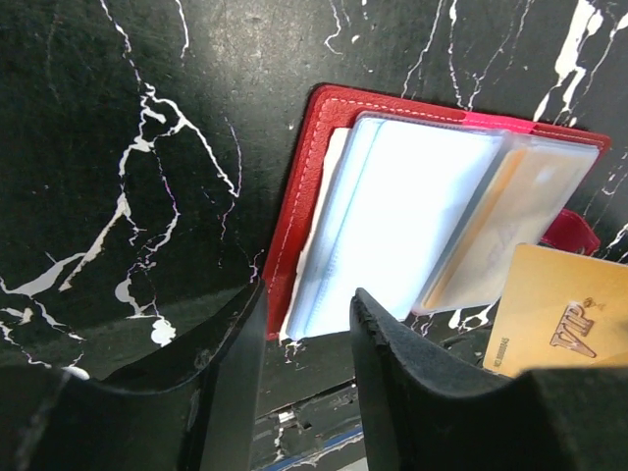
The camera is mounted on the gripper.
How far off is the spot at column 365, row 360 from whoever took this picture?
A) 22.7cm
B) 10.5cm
B
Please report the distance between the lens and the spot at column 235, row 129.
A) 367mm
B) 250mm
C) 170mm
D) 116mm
D
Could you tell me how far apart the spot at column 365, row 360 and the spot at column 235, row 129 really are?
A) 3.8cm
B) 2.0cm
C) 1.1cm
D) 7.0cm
D
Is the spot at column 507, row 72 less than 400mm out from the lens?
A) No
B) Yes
B
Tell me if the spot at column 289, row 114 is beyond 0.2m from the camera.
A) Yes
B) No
B
